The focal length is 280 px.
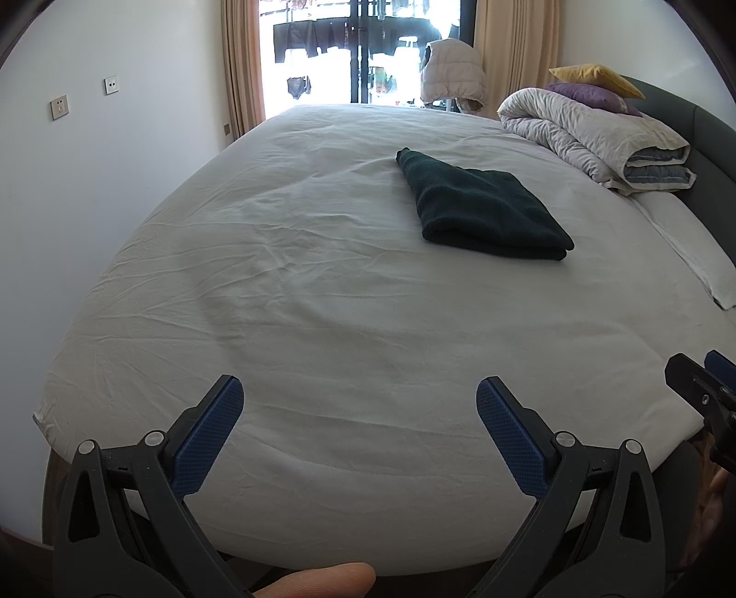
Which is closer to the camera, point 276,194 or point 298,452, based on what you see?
point 298,452

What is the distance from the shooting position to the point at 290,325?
24.3 centimetres

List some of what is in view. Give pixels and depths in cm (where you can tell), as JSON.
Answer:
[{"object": "dark green garment", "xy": [483, 207], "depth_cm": 34.9}, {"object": "white wall", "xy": [115, 161]}, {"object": "round bed", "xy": [322, 299], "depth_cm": 26.5}]

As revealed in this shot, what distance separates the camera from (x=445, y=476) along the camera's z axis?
0.16m

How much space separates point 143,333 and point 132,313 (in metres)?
0.04

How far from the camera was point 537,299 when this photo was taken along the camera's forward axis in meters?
0.28

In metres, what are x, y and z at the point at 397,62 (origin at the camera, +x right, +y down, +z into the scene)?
(0.390, -2.669, 2.397)

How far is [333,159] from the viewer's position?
553 mm

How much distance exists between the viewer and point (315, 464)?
0.545 feet

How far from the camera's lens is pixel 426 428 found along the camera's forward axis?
0.609 ft

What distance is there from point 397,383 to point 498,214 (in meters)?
0.28

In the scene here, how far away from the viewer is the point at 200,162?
1.59 metres

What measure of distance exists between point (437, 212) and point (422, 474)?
0.933 feet

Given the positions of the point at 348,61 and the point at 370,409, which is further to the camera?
the point at 348,61

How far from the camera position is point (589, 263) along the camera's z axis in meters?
0.35

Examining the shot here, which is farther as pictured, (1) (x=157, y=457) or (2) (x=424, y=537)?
(2) (x=424, y=537)

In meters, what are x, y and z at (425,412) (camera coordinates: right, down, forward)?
(0.045, 0.084, 0.194)

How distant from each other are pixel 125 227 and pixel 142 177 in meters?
0.29
